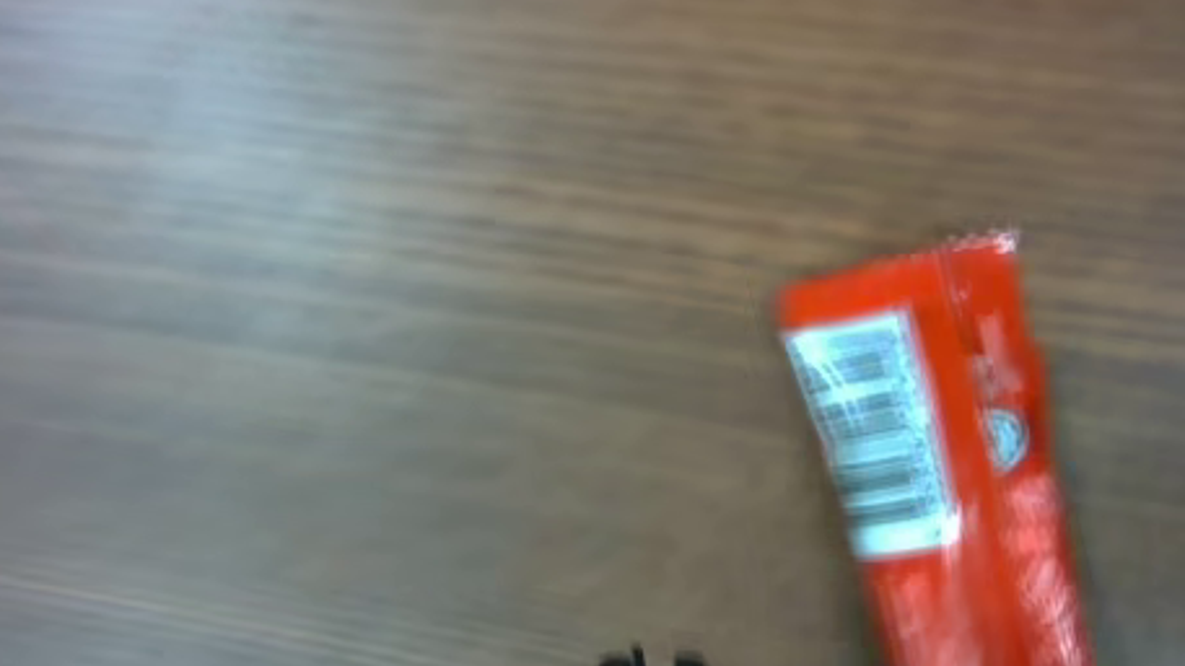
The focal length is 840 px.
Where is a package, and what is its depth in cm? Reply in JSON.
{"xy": [906, 333], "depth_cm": 11.3}
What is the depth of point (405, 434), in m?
0.13
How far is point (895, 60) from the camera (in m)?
0.12
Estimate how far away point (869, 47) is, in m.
0.12
